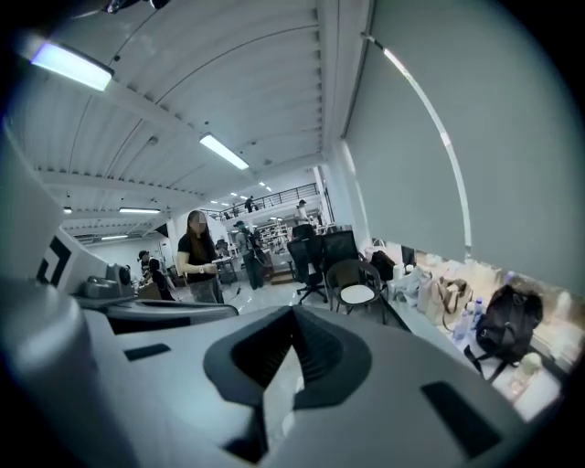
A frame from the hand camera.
A string stretched from the spot at pixel (268, 154) to the spot at pixel (419, 197) would measure 2.74 metres.
The spot at pixel (275, 164) is at a depth of 3.12 metres.
Seen from the camera, the spot at pixel (268, 154) lies at a depth of 2.63 metres.
